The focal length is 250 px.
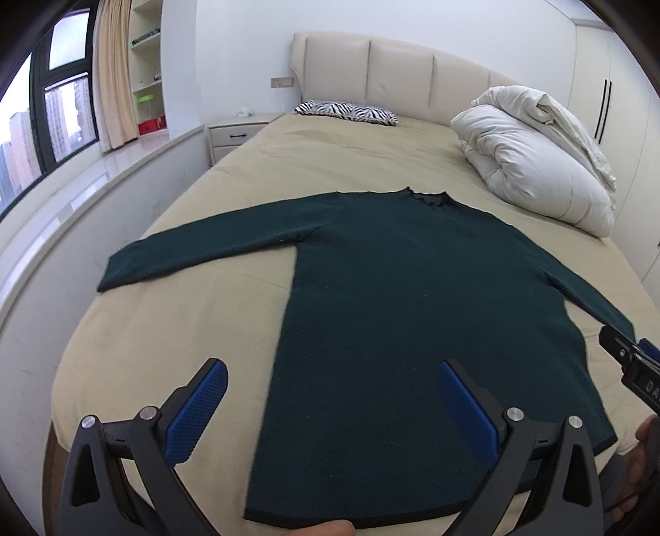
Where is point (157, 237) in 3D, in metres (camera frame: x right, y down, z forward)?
(-0.292, -0.082, 0.354)

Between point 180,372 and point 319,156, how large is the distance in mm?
660

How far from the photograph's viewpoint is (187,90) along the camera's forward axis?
1289mm

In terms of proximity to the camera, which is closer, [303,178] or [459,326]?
[459,326]

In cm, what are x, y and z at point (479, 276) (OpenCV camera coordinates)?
(22.4, -1.5, 33.5)

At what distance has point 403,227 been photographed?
1.315 feet

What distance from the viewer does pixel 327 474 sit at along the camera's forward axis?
0.16m

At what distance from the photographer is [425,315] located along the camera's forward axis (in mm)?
282

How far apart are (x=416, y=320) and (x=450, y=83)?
6.132 feet

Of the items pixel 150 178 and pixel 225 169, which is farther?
pixel 150 178

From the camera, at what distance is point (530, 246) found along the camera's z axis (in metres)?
0.41

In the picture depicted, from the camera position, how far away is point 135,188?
98.8cm

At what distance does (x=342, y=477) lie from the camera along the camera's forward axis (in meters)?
0.16

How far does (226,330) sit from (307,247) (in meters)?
0.16

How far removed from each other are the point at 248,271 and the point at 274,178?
316 mm

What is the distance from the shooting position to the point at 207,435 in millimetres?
181

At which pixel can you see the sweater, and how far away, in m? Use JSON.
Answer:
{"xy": [412, 330], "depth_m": 0.267}

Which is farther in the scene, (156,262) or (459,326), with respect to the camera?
(156,262)
